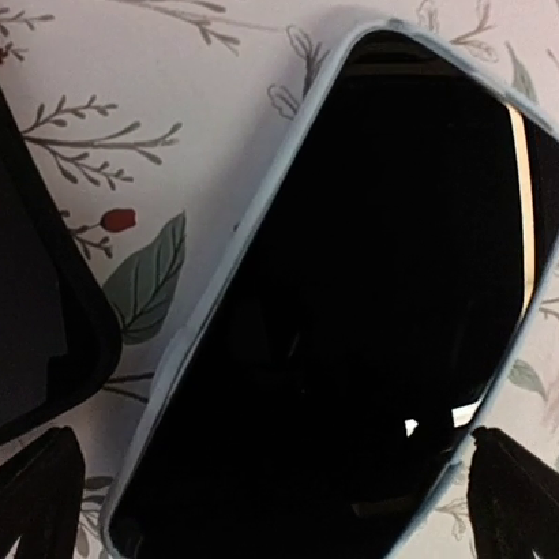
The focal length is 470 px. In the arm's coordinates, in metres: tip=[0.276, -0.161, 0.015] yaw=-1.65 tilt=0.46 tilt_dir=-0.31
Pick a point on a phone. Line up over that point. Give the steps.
Phone: pixel (338, 355)
Spot straight below the gripper: (272, 455)
Error right in the image ≈ 0.014 m
Error up in the image ≈ 0.023 m
Image right, in the arm's axes = (cos(yaw), sin(yaw)) = (cos(-1.65), sin(-1.65)) = (-0.079, -0.997)
Image up, in the arm's axes = (-sin(yaw), cos(yaw)) = (0.997, -0.079)
Move = error right × image right + error up × image up = 0.014 × (-0.079, -0.997) + 0.023 × (0.997, -0.079) = (0.022, -0.016) m
Goal = tip + move = (0.276, -0.161) + (0.022, -0.016) = (0.298, -0.177) m
Length of the move = √(0.022² + (-0.016)²) = 0.027 m
Lined up to begin with (within 0.02 m)? 0.027 ≥ 0.02, so no
